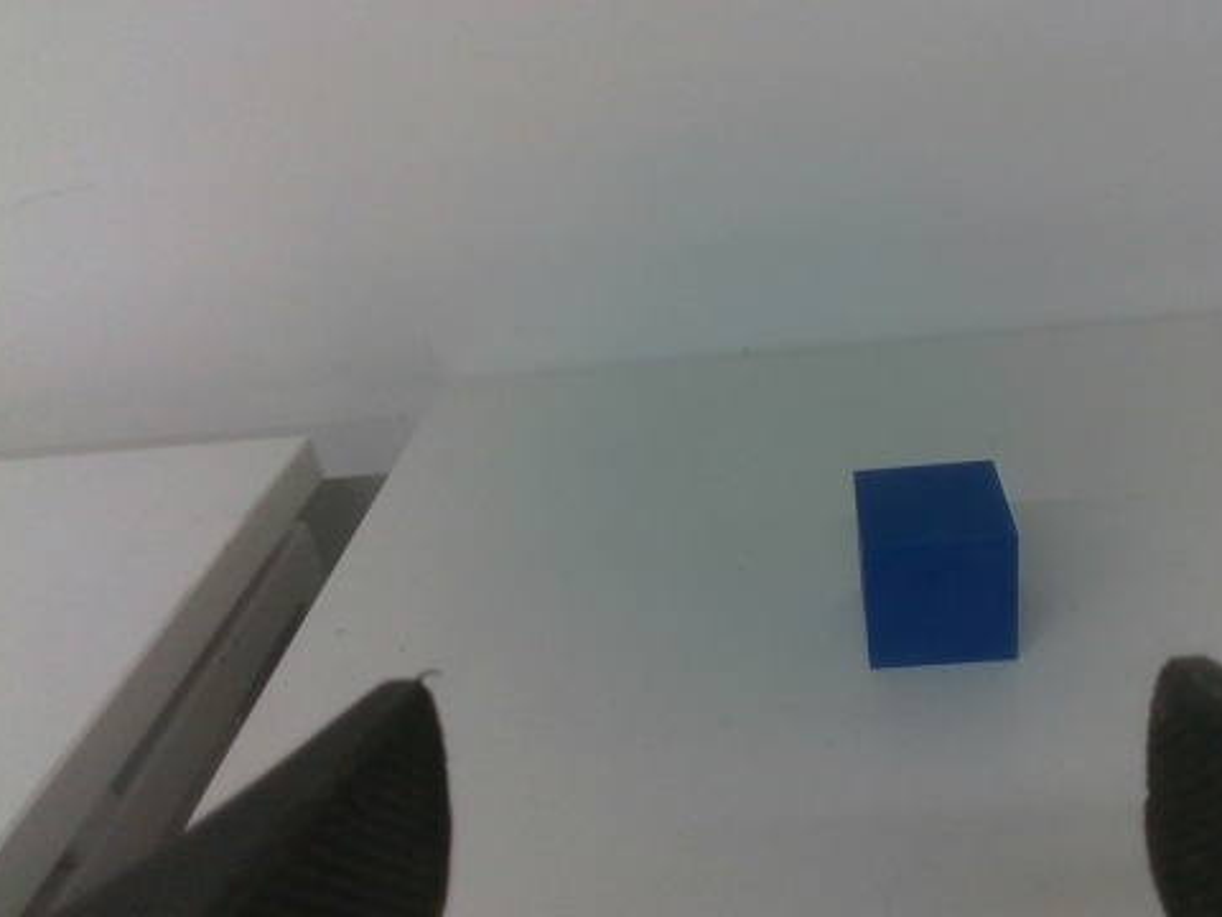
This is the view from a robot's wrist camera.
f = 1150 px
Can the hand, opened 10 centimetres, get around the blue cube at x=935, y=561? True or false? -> true
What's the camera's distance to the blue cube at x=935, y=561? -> Looking through the camera, the blue cube at x=935, y=561 is about 0.374 metres away.
